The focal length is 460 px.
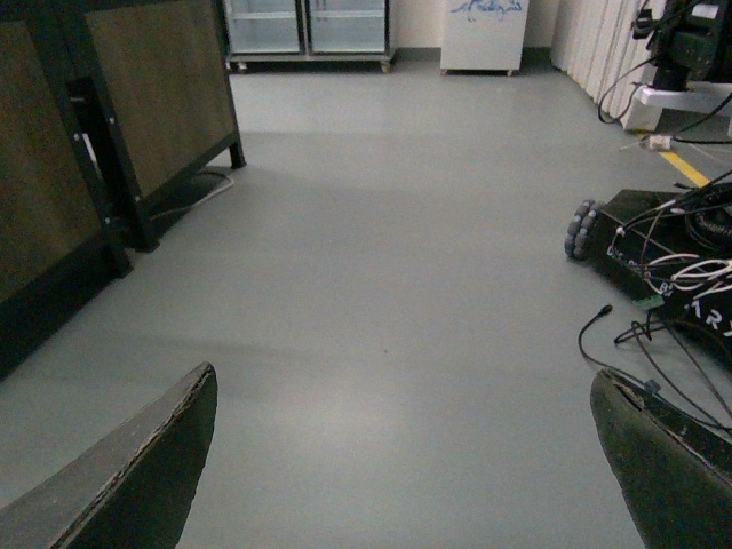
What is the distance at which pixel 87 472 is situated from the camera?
6.6 centimetres

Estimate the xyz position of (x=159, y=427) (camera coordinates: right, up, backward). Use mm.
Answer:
(-35, -25, -76)

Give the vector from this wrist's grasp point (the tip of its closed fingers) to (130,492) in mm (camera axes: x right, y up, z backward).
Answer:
(-43, -9, 33)

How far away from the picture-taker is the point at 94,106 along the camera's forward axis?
1.044m

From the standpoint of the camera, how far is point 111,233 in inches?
43.64

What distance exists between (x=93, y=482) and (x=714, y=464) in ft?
0.302

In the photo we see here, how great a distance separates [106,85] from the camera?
1070 millimetres

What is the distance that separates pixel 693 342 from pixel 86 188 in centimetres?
132.4

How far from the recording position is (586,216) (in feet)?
3.486

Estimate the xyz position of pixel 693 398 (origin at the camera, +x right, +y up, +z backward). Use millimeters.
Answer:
(550, -199, -758)

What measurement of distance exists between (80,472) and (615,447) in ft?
0.310

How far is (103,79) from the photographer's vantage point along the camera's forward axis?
1.051 m

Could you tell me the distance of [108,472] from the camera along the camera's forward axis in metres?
0.066

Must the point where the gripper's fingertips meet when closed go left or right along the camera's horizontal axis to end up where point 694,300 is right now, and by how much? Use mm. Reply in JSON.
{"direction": "right", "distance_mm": 569}

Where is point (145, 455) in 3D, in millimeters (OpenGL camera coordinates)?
(-35, -28, -71)

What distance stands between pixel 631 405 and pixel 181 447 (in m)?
0.083

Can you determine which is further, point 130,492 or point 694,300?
point 694,300

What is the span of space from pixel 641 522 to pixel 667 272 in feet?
3.063

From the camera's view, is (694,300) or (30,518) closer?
(30,518)

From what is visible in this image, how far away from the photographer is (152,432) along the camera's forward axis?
7.4 cm

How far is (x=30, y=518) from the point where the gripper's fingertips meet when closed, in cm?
6.7

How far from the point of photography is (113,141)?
1.085 meters
